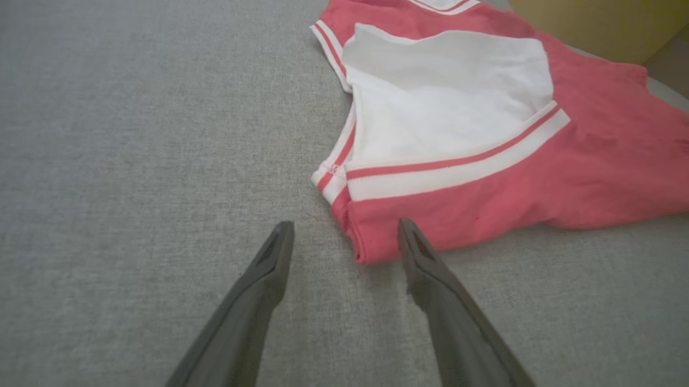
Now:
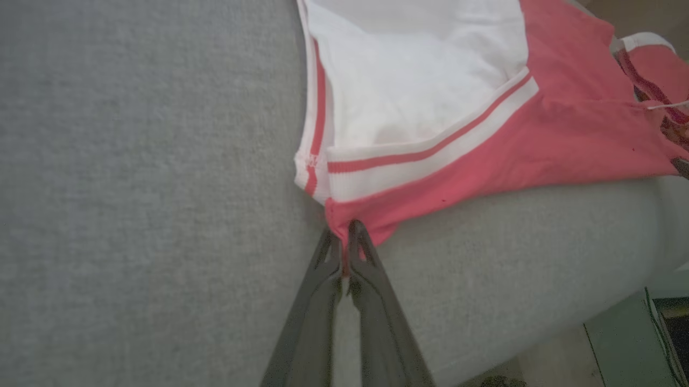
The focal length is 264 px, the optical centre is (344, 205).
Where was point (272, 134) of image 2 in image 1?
[359, 308]
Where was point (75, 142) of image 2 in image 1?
[175, 342]
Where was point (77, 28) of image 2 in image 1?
[181, 216]
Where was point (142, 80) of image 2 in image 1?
[237, 265]
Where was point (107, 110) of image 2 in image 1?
[206, 304]
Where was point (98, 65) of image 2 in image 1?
[199, 254]
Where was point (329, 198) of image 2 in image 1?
moved
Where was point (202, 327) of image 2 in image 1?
out of view
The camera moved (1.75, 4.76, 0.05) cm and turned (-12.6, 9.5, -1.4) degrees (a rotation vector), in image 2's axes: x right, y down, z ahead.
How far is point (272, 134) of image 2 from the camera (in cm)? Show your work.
Same point in image 1: (359, 308)
Lens distortion: small
Without the rotation = (359, 308) rotated by (12.6, -9.5, 1.4) degrees = (314, 245)
Disparity in y = 245 - 134 = 111 px
Pixels from centre = 245 - 205 = 40 px
Depth = (focal length × move down - pixels from centre × move ahead) / disparity = (264 × 4.76 - 40 × 0.05) / 111 = (1256.64 - 2) / 111 = 1254.64 / 111 = 11.3 cm
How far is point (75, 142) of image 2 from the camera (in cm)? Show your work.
Same point in image 1: (175, 342)
Lens distortion: too large to triangulate
Depth by eye ≈ 8.4 cm
